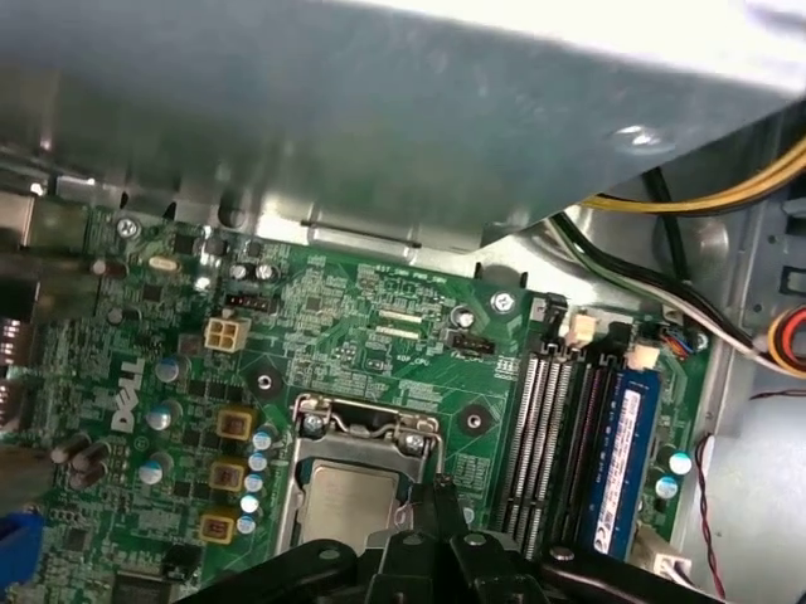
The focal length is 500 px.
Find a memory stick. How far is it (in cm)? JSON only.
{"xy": [630, 454], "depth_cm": 15.5}
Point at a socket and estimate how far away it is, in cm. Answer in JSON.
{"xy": [367, 429], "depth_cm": 17.2}
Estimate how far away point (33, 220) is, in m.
0.146
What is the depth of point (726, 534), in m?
0.196
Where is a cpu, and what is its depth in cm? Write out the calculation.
Position in the image: (354, 497)
Edge pixels: (304, 499), (393, 516)
Size in pixels = √((393 - 304)² + (516 - 499)²) = 91 px
Physical size ≈ 3.1 cm
Distance = focal length × physical size / size in pixels = 500 × 3.1 / 91 = 17.0 cm
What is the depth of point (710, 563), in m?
0.174
